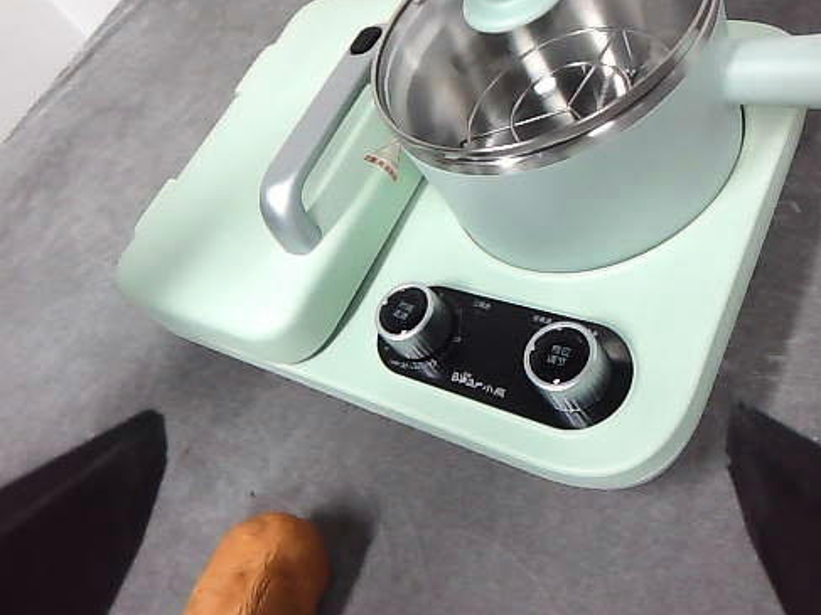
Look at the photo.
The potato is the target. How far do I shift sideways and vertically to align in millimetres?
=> Left by 87 mm, then down by 202 mm
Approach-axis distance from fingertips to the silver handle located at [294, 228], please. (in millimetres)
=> ~262 mm
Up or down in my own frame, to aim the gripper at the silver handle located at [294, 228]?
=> Down
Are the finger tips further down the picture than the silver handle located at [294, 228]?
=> Yes
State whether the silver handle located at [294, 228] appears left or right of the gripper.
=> Left
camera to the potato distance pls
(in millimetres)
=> ~346 mm
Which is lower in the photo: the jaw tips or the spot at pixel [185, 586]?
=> The spot at pixel [185, 586]
